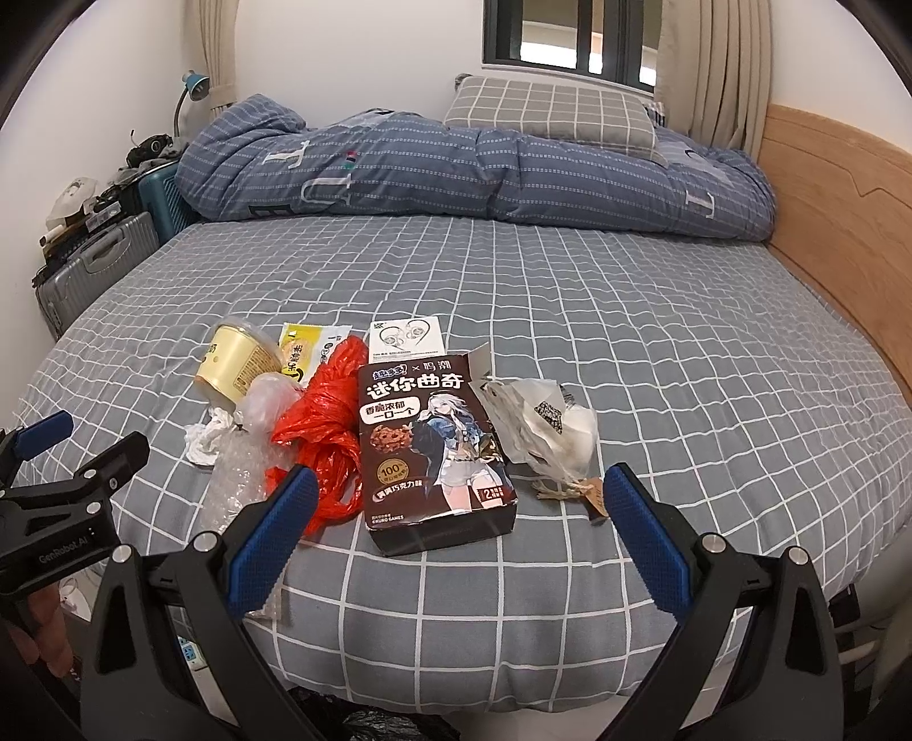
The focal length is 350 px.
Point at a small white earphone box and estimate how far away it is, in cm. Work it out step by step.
Pixel: (404, 337)
Endpoints: (368, 342), (441, 335)
Span in the image = sqrt((441 - 368)^2 + (342 - 335)^2) = 73 px
True span: about 7.0 cm
Depth = focal length * true span / span in the image = 350 * 7.0 / 73 = 33.6 cm
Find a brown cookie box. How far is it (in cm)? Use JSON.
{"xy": [432, 439], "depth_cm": 22.9}
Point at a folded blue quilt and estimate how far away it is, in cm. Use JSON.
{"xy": [456, 166], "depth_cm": 68.6}
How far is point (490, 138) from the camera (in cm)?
68.4
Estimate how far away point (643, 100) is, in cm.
86.3
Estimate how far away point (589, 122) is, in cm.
72.6
